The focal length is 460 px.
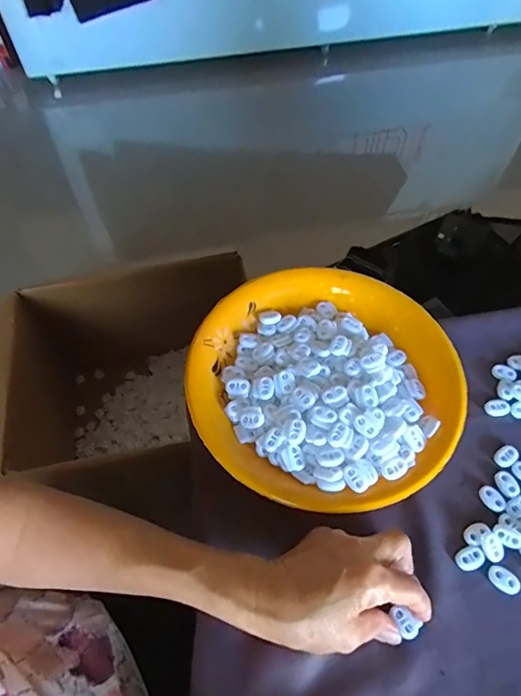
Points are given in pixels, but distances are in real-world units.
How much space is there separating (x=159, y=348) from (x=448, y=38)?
2.138 metres

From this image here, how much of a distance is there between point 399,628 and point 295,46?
8.002ft

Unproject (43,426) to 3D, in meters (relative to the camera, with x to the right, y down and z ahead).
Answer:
(-0.478, 0.173, 1.007)

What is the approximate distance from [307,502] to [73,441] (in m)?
0.815

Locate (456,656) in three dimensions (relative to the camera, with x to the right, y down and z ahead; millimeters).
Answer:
(141, 221, 329)

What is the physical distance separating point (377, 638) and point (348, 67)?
2488 millimetres

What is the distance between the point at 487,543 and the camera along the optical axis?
1.193ft

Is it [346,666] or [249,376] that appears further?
[249,376]

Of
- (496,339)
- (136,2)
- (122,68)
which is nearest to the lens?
(496,339)

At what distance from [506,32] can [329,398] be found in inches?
100.18

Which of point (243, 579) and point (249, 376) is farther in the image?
point (249, 376)

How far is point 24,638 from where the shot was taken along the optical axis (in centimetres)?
32.1

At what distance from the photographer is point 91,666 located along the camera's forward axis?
13.01 inches

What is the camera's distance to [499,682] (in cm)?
32.0

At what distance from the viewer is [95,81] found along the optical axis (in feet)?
6.813

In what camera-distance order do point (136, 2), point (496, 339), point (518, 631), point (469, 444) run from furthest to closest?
point (136, 2) > point (496, 339) > point (469, 444) > point (518, 631)

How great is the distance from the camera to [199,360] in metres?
0.426

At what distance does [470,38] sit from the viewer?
213.3cm

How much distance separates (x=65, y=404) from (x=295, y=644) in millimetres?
862

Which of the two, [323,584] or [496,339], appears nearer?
[323,584]

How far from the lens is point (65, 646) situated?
13.02 inches

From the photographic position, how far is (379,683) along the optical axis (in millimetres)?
319

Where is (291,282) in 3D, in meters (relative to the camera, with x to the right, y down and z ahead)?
(0.033, -0.070, 0.484)
